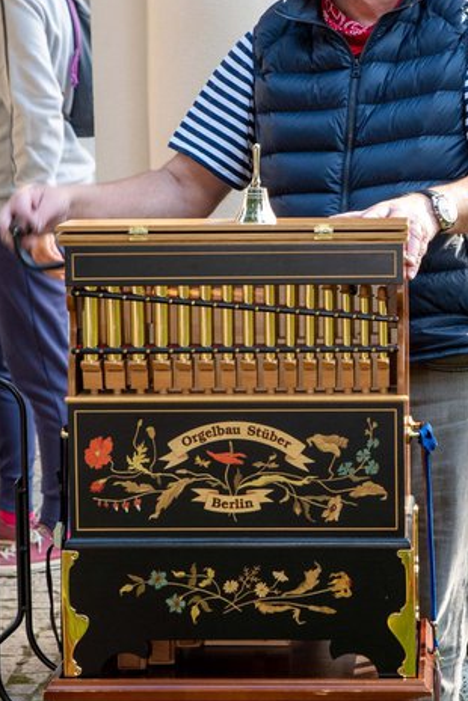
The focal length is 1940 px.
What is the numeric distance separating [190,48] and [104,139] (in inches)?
15.9

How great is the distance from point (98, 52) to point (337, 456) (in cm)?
207

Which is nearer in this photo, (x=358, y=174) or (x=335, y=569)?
(x=335, y=569)

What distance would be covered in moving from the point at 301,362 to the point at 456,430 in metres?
0.74

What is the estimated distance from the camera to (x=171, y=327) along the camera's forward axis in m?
2.79

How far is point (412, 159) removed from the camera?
131 inches

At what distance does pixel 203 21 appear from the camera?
433 cm

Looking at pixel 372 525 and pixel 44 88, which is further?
pixel 44 88

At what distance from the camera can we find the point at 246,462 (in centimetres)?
280

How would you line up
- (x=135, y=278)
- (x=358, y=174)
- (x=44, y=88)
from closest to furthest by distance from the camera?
(x=135, y=278) → (x=358, y=174) → (x=44, y=88)

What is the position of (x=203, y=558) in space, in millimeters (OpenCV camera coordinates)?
(-45, 304, 2821)

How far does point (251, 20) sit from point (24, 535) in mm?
1593

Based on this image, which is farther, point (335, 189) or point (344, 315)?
point (335, 189)

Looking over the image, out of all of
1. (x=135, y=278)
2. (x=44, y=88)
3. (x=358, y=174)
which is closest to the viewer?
(x=135, y=278)

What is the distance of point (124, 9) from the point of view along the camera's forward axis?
455cm

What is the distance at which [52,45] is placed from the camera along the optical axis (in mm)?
5900

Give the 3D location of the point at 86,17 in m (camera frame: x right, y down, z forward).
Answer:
(-0.46, -1.03, 6.06)

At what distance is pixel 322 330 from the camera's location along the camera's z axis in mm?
2786

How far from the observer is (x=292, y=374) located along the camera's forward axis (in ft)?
9.17

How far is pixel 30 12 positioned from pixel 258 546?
330 centimetres

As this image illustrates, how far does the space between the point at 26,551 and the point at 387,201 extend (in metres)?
0.82

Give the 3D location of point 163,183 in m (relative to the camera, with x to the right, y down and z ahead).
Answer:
(-0.13, -0.31, 3.58)

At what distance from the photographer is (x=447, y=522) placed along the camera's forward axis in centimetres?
347
